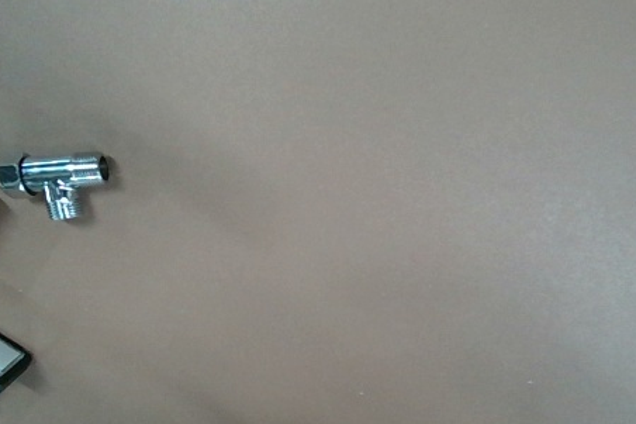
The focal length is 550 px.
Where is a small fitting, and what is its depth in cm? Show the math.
Pixel: (56, 176)
Edge pixels: (2, 187), (100, 185)
Size in pixels = √((100 − 2)² + (187 − 185)²) = 98 px
True size ≈ 5.3 cm
Distance = focal length × true size ÷ size in pixels = 550 × 5.3 ÷ 98 = 29.7 cm
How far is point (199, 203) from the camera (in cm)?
33.3
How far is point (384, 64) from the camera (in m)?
0.31
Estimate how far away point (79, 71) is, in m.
0.31
